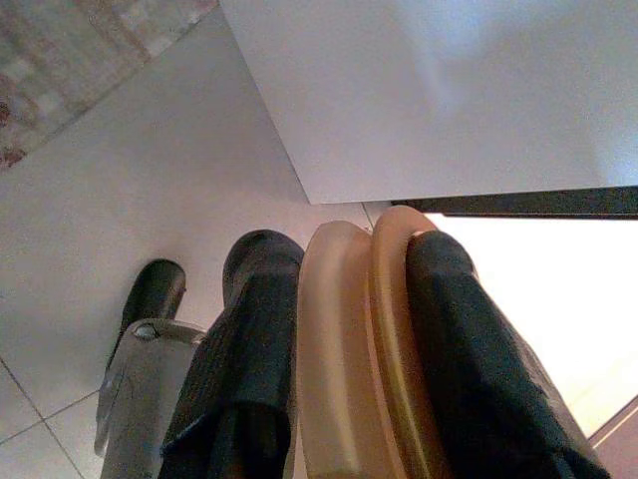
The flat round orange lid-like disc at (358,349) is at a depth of 0.068 m.
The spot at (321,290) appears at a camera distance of 0.076 m.
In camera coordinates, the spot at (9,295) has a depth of 0.533 m.
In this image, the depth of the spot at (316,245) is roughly 0.091 m.
